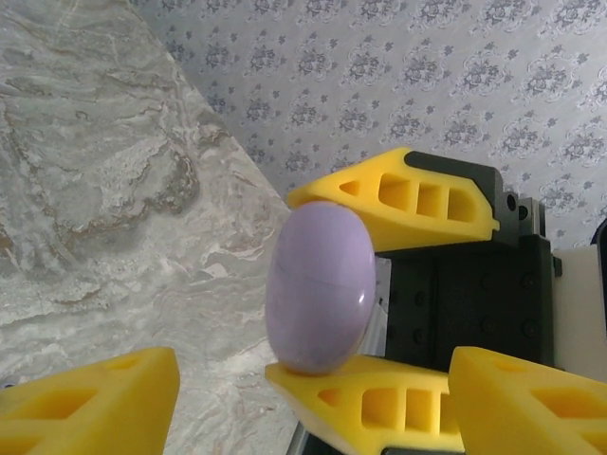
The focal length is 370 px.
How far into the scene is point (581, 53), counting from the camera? 499 mm
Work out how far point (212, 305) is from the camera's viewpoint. 435 mm
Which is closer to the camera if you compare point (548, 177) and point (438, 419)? Point (438, 419)
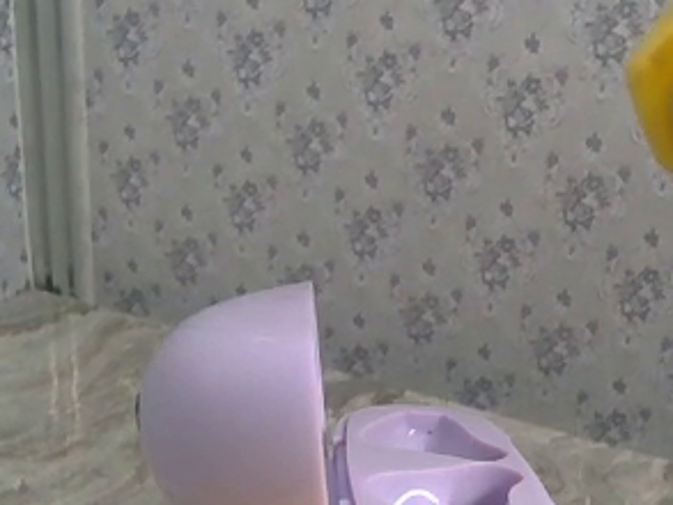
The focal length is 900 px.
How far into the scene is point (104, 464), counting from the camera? 608 mm
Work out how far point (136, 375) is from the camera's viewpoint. 716 mm
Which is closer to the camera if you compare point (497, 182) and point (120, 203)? Point (497, 182)
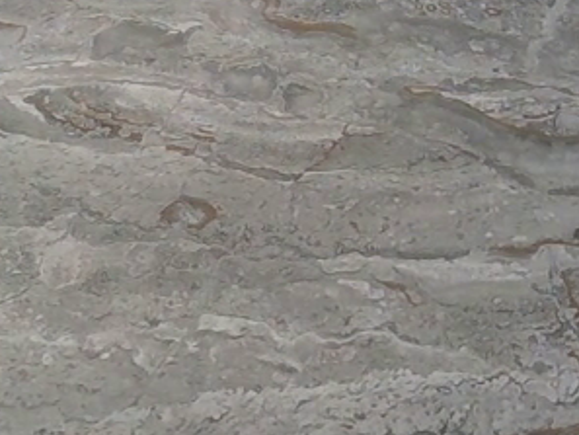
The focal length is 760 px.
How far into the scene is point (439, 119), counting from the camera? 236 mm
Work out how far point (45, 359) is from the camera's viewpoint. 171 mm
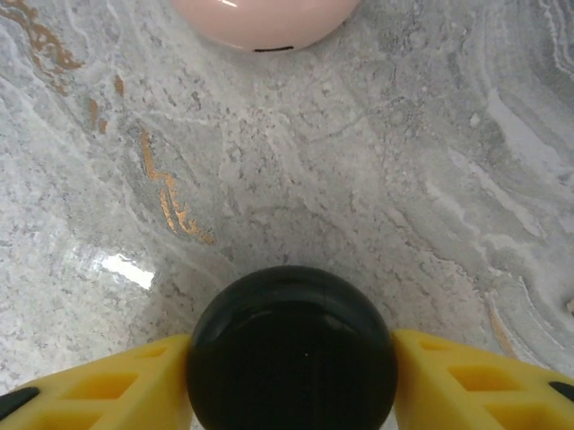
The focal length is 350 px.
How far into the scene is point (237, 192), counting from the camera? 90 mm
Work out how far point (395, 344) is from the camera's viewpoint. 89 mm
